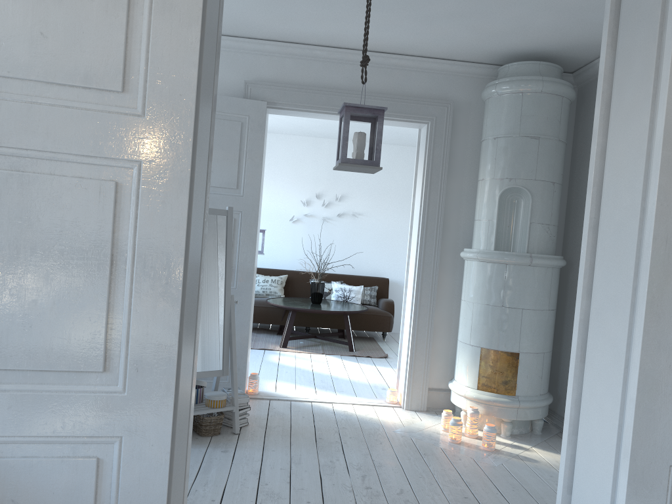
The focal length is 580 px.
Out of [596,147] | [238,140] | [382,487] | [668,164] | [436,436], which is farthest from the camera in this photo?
[238,140]

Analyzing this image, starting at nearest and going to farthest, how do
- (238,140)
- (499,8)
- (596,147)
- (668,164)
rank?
(668,164) → (596,147) → (499,8) → (238,140)

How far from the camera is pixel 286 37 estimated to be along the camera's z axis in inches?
172

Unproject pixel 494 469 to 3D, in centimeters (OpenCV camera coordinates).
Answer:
(98, 128, 359)

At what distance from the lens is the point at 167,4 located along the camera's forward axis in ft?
4.88

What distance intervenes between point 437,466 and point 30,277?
2786 millimetres

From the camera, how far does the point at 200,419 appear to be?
12.2 feet

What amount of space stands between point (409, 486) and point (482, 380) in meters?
1.28

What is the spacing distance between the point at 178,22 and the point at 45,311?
81 cm

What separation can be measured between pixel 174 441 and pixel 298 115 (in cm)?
356

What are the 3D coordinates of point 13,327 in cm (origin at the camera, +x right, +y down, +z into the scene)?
(-80, 16, 145)

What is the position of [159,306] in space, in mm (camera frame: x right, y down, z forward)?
(-462, 114, 1525)

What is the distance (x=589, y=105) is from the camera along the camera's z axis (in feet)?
14.9

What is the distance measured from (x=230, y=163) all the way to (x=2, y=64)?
306 centimetres

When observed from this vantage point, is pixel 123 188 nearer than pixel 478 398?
Yes

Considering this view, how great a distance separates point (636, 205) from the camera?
172 cm

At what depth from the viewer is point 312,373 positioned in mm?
5748

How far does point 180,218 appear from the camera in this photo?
5.00 feet

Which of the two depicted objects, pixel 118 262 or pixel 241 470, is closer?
pixel 118 262

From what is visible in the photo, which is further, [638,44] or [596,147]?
[596,147]

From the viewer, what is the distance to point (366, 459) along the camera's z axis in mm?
3576

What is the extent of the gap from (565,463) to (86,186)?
1.75 meters

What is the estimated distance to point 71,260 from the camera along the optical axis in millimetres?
1468
